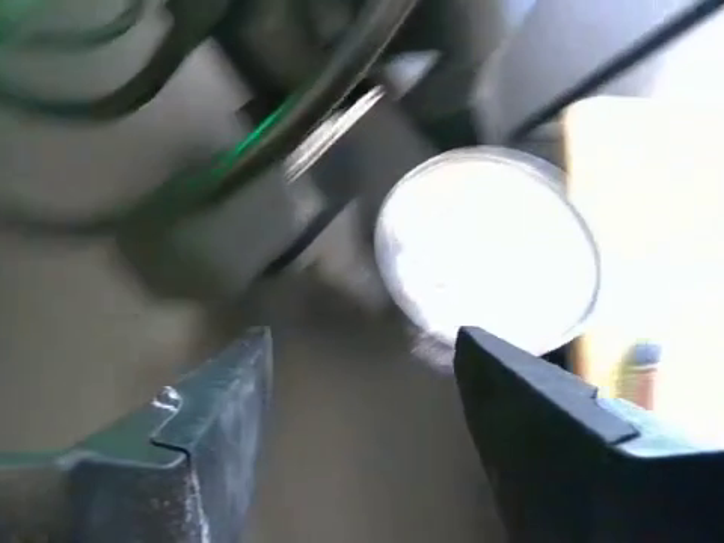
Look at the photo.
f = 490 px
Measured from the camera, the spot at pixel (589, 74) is 36.0 cm away.
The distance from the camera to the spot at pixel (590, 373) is 27.5 cm.
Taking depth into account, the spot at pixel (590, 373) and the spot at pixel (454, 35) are 19.2 cm apart.
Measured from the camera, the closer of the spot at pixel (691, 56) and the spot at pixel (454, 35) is the spot at pixel (454, 35).
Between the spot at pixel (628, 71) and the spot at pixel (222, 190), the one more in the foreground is the spot at pixel (222, 190).
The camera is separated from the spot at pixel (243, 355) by 8.7 cm.
